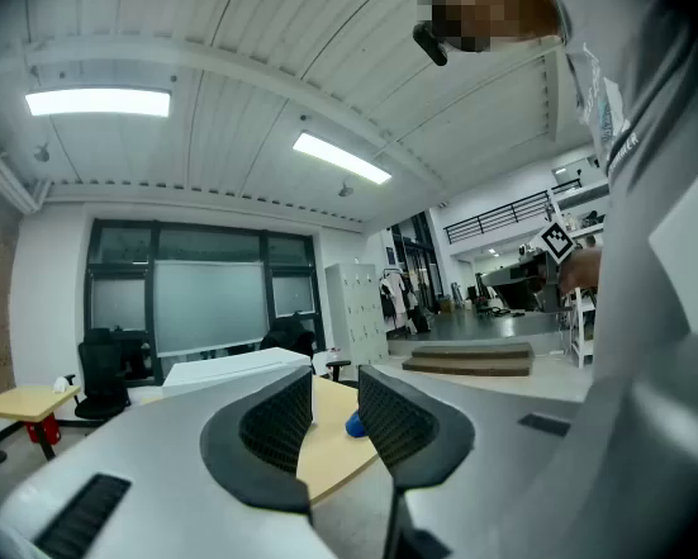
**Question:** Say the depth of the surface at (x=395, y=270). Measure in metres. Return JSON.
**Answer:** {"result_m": 4.535}

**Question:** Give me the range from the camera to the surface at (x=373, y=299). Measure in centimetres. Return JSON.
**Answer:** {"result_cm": 348.9}

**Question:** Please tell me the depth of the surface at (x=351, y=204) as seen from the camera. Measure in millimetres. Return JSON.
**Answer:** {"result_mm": 3437}

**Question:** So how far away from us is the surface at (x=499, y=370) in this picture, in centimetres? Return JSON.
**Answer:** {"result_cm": 196.6}

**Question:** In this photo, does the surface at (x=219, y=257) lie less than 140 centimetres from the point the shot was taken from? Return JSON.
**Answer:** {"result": false}

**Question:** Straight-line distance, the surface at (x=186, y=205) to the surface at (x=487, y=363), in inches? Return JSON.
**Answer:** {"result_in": 180.5}

